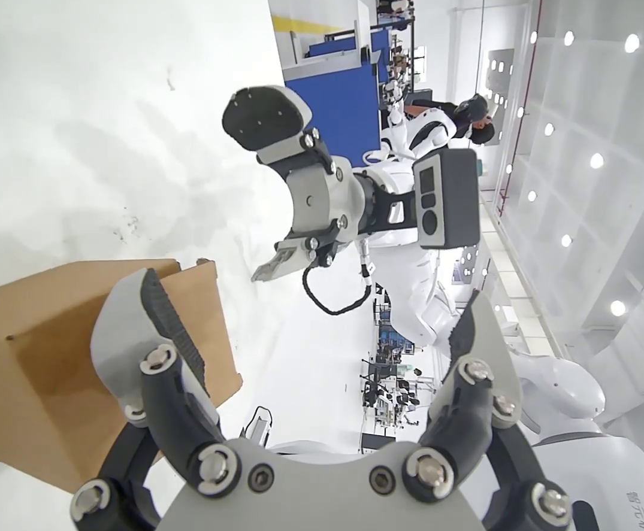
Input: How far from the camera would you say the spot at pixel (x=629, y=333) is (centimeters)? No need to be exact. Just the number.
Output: 436
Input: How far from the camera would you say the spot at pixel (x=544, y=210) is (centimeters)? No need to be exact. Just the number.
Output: 602
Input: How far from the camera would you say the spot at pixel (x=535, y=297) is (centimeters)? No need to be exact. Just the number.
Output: 631
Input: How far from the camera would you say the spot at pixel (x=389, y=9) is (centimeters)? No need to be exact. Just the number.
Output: 555
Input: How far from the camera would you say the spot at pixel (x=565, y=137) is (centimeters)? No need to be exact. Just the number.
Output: 537
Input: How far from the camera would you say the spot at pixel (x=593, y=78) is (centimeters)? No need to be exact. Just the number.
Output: 463
